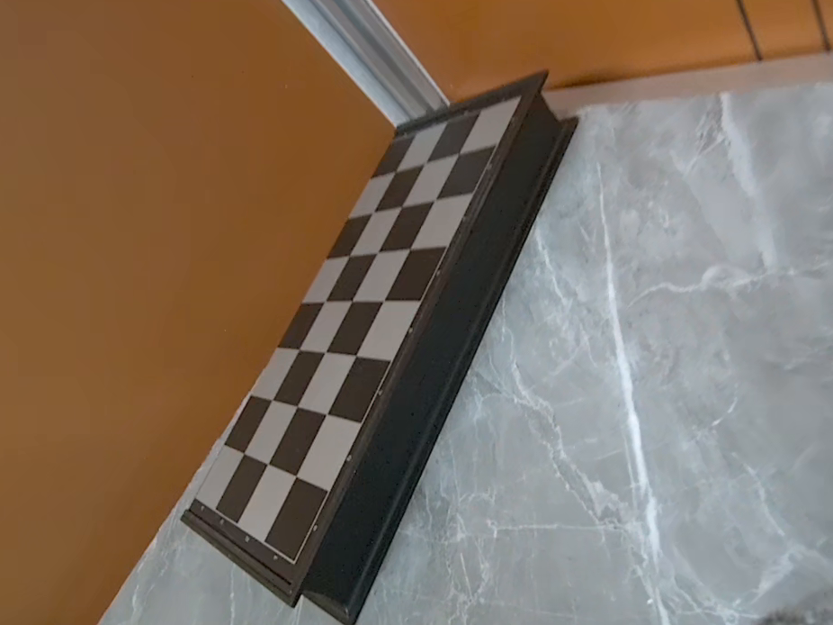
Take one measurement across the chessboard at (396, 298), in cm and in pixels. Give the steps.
True size ~ 31.0 cm
Edges: (262, 583), (495, 91)
Size in the image = sqrt((495 - 262)**2 + (583 - 91)**2) = 544 px
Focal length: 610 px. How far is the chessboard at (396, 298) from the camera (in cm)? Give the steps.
Distance from the camera = focal length * true size / size in the image = 610 * 31.0 / 544 = 34.8 cm
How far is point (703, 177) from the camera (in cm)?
29.8
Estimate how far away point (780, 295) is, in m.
0.241
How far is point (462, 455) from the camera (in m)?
0.311
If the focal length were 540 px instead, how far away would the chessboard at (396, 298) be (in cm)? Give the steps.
Distance from the camera = focal length * true size / size in the image = 540 * 31.0 / 544 = 30.8 cm
